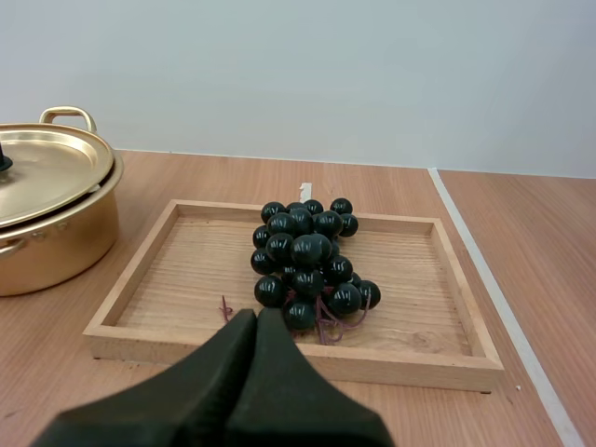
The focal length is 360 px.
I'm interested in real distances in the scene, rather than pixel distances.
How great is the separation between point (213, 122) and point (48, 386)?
0.338 m

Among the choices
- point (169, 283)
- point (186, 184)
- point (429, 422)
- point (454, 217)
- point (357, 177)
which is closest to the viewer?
point (429, 422)

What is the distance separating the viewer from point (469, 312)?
0.831ft

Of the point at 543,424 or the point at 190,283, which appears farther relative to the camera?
the point at 190,283

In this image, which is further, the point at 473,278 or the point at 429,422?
the point at 473,278

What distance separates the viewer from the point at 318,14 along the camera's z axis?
382 millimetres

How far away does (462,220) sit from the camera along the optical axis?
0.387 metres

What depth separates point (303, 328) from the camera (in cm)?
23.2

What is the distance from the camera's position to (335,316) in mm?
254

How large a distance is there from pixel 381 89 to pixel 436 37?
0.077 meters

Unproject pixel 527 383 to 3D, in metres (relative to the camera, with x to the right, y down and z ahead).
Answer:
(0.151, 0.104, 0.237)

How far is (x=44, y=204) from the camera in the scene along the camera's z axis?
25.2cm

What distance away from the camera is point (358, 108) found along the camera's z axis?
0.440 meters

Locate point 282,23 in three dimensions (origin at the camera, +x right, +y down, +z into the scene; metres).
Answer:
(-0.019, -0.221, 0.389)

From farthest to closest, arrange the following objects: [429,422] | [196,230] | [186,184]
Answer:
[186,184]
[196,230]
[429,422]

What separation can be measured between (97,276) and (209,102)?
0.251 metres

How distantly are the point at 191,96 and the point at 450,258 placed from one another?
35.1 centimetres

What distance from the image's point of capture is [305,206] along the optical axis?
31.0cm

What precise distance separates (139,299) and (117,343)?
45mm

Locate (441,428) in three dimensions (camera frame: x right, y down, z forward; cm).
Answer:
(8.3, 11.9, 21.1)

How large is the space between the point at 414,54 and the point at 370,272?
260 mm

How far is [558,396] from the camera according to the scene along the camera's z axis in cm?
23.1
